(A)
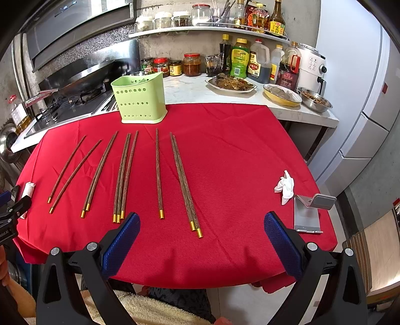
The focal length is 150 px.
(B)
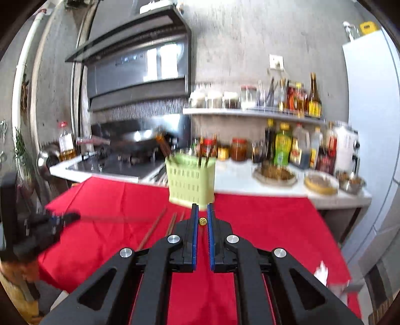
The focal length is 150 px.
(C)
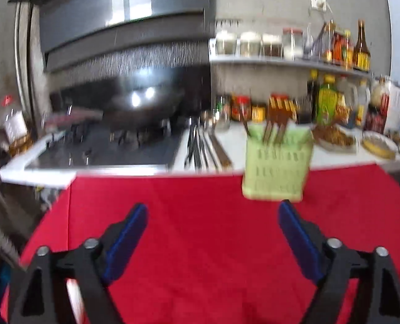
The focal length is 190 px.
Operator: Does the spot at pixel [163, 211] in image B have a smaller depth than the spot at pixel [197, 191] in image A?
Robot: No.
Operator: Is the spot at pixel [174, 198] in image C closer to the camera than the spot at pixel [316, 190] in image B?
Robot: Yes.
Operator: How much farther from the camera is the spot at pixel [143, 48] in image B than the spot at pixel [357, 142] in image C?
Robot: 12.5 centimeters.
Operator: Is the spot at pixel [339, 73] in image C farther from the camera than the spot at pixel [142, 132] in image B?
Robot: No.
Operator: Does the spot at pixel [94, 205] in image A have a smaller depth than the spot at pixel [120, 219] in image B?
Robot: Yes.
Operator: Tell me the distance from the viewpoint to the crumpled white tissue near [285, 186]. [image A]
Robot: 25.7 centimeters.
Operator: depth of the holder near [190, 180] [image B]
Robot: 43.2 centimeters.
